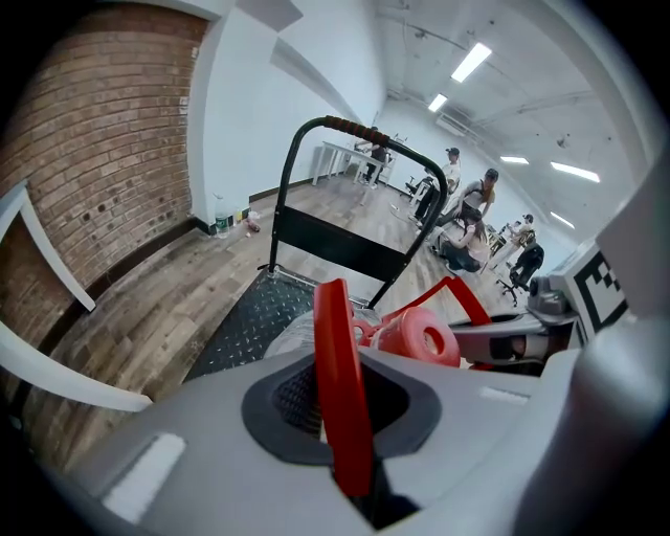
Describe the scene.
A wide-angle view looks past a grey device with red parts toward a cart with a black folding-style handle. Behind it is a bright room with a wood-look floor, a brick wall section and ceiling lights. Several people are gathered in the background near tables and chairs.

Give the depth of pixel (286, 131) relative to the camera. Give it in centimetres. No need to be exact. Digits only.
131

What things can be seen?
In view are a cart with a black handle, red parts, a black-and-white square marker, a white table, chairs, people, ceiling lights and a brick wall.

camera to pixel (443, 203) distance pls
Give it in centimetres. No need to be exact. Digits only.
40

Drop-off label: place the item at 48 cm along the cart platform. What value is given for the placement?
48 cm

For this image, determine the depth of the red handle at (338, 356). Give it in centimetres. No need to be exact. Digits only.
7

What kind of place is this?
It is a large indoor room with a wood-look floor, white walls and a brick section.

